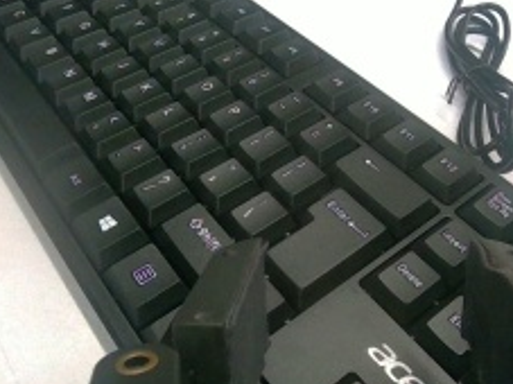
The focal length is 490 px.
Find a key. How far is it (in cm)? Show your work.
Location: (335, 245)
Edge pixels: (283, 291), (363, 211)
Size in pixels = sqrt((363 - 283)^2 + (291 - 211)^2) = 113 px
Physical size: about 3.5 cm
Distance = focal length * physical size / size in pixels = 490 * 3.5 / 113 = 15.2 cm
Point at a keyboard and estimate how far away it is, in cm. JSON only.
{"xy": [190, 136], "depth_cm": 17.0}
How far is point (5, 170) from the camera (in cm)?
18.9
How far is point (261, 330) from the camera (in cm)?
9.3
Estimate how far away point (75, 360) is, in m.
0.145
